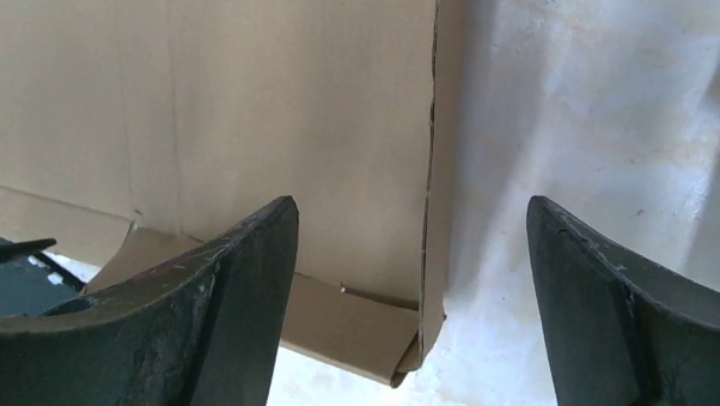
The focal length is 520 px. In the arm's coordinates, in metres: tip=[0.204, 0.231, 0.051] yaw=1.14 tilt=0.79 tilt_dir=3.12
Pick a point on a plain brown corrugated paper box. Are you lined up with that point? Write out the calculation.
Plain brown corrugated paper box: at (191, 0)
Going straight down, the gripper lands at: (446, 182)
Gap right in the picture: about -0.112 m
Gap up in the picture: about 0.064 m
Picture right, in the arm's axes = (cos(yaw), sin(yaw)) = (cos(1.14), sin(1.14)) = (0.418, 0.909)
Picture up, in the arm's axes = (-sin(yaw), cos(yaw)) = (-0.909, 0.418)
Move = gap right * picture right + gap up * picture up = -0.112 * (0.418, 0.909) + 0.064 * (-0.909, 0.418) = (-0.105, -0.075) m
Goal = tip + move = (0.204, 0.231) + (-0.105, -0.075) = (0.099, 0.156) m
Distance to move = sqrt((-0.105)^2 + (-0.075)^2) = 0.129 m
Lined up (within 0.02 m)? 0.129 >= 0.02, so no
